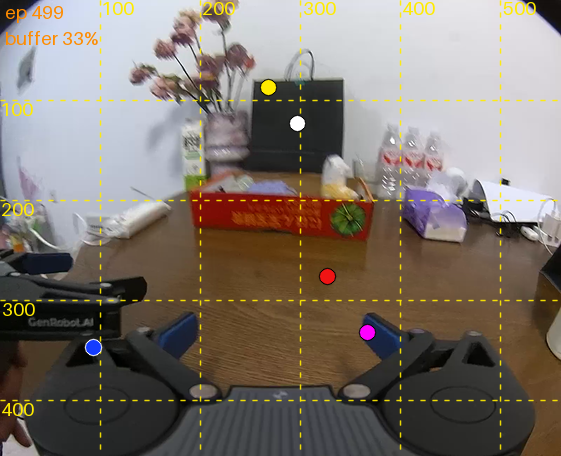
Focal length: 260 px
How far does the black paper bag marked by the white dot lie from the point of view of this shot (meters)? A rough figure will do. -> 0.61 m
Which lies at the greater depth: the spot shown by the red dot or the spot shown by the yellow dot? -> the spot shown by the yellow dot
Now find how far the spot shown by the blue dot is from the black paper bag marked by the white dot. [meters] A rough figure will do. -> 0.66 m
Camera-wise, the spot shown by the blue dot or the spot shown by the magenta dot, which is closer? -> the spot shown by the blue dot
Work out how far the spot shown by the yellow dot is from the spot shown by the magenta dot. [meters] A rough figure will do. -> 0.67 m
